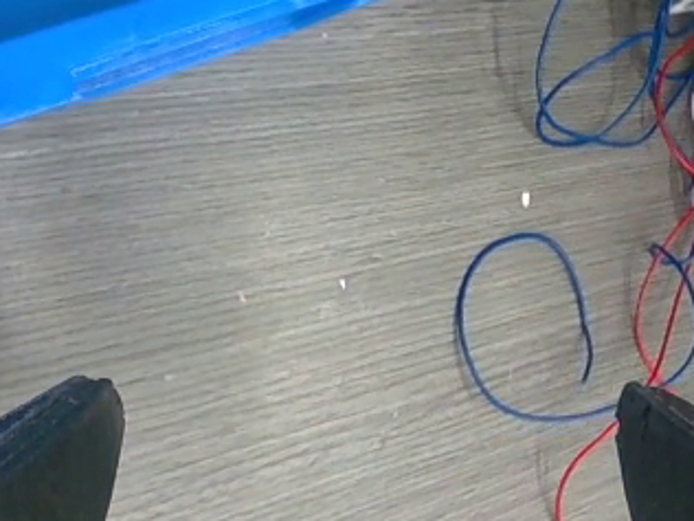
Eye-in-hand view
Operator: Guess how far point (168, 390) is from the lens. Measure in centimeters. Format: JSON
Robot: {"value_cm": 25.5}
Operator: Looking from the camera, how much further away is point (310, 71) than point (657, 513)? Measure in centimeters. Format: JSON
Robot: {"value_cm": 14.7}
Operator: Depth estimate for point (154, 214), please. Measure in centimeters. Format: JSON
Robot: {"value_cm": 25.0}
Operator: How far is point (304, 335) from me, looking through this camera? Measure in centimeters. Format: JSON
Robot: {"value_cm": 27.5}
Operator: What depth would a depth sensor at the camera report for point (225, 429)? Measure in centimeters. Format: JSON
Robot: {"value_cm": 26.4}
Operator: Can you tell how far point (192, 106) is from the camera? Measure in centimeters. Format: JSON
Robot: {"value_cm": 25.4}
